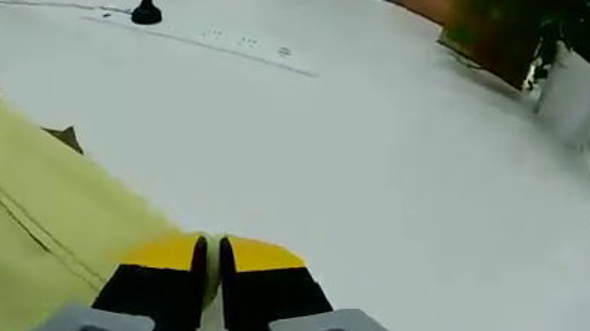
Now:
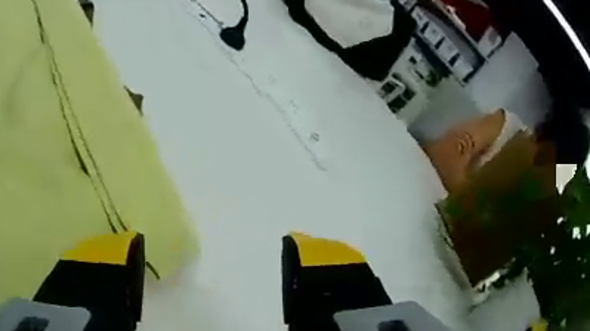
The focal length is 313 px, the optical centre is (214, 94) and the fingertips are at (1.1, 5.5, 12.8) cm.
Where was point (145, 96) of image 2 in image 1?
[76, 128]
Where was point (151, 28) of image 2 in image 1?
[60, 59]
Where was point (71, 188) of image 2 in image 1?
[37, 275]
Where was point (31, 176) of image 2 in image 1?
[2, 292]
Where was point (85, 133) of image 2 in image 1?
[30, 212]
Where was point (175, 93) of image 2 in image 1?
[112, 104]
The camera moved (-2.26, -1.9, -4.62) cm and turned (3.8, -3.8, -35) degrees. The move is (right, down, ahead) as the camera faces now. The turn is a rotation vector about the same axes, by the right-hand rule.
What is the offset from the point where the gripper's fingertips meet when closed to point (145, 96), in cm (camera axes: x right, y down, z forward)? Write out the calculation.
In image 1: (76, 128)
Lens distortion: too large to triangulate
Estimated depth ≈ 24.4 cm
Right of the camera = (x - centre x) × depth / focal length = (145 - 214) × 24.4 / 313 = -5.4 cm
Down from the camera = (y - centre y) × depth / focal length = (96 - 94) × 24.4 / 313 = 0.2 cm
From the fingertips = (right, down, depth) - fingertips = (-5.4, 0.2, 24.4) - (1.1, 5.5, 12.8) = (-6.5, -5.3, 11.6) cm
If I closed now, would that point be between the fingertips? no
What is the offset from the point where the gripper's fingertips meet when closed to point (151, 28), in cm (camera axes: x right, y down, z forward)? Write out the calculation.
In image 1: (60, 59)
Lens distortion: too large to triangulate
Estimated depth ≈ 32.9 cm
Right of the camera ≈ -6.8 cm
Down from the camera ≈ -7.2 cm
From the fingertips = (right, down, depth) - fingertips = (-6.8, -7.2, 32.9) - (1.1, 5.5, 12.8) = (-7.9, -12.7, 20.1) cm
If I closed now, would that point be between the fingertips? no
